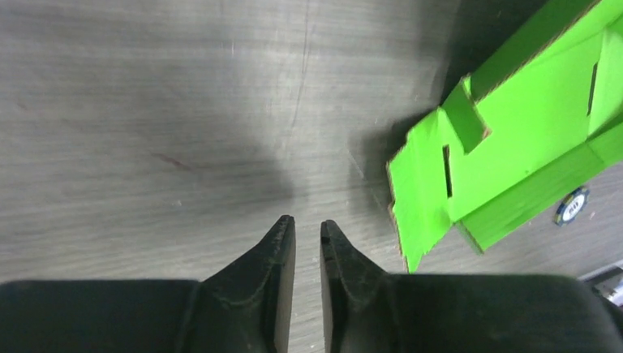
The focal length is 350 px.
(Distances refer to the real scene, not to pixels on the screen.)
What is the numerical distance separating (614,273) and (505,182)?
383 mm

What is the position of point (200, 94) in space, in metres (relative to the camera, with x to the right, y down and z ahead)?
(-0.038, -0.028, 0.121)

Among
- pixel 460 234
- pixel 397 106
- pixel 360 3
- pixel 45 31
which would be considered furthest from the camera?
pixel 460 234

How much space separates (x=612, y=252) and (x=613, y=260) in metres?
0.03

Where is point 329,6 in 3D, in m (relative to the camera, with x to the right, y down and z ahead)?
(0.007, -0.062, 0.128)

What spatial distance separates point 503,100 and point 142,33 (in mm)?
179

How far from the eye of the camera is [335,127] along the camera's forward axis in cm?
15.4

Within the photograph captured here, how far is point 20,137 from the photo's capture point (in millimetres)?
103

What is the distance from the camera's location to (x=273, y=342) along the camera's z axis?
0.08m

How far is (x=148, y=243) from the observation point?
5.44 inches

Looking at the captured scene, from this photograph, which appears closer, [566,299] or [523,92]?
[566,299]

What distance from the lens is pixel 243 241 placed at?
16.0 centimetres

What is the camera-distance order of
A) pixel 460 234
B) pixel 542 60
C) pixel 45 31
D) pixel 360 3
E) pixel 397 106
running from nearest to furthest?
pixel 45 31
pixel 360 3
pixel 397 106
pixel 542 60
pixel 460 234

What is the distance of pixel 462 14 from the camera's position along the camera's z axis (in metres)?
0.16

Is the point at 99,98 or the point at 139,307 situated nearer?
the point at 139,307

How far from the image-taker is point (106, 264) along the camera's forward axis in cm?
13.4

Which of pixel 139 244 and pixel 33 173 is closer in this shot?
pixel 33 173

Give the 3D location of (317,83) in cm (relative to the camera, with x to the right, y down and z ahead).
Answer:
(0.2, -3.7, 14.0)

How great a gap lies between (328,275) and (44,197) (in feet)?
0.32

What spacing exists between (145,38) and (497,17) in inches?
6.13

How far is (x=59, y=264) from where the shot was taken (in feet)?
0.41

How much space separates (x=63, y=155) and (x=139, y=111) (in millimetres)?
27

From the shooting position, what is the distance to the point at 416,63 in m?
0.16
